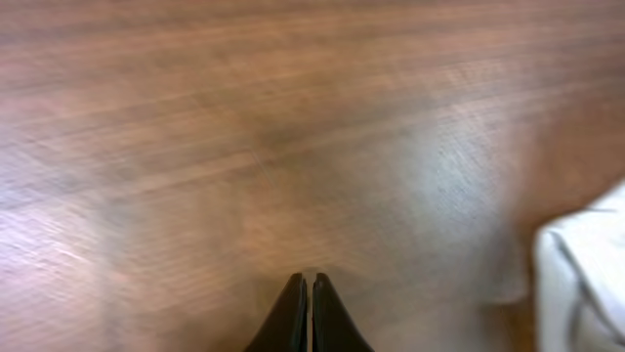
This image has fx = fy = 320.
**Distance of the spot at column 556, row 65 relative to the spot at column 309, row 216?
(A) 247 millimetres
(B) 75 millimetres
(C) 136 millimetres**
C

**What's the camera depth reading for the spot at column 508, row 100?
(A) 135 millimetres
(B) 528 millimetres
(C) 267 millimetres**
A

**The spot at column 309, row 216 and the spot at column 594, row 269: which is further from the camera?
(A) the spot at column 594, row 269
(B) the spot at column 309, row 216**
A

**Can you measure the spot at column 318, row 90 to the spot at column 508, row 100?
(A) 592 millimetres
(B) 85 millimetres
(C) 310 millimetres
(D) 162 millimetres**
B

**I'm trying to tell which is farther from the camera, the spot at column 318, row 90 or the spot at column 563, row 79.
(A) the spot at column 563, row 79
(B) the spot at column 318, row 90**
A

